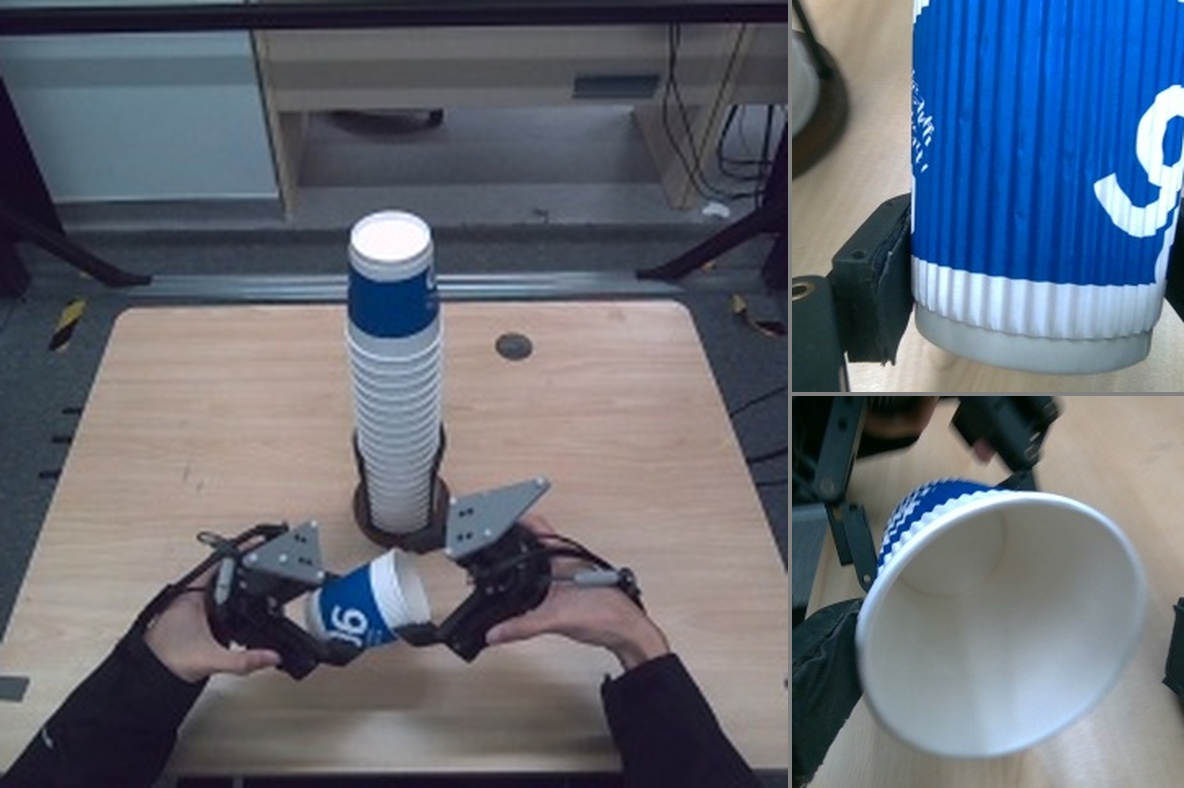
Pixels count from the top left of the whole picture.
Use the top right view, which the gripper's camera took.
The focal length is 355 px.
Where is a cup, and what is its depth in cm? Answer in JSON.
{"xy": [1044, 147], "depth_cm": 5.9}
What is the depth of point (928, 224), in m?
0.07
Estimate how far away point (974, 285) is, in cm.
6.5
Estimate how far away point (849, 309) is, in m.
0.07
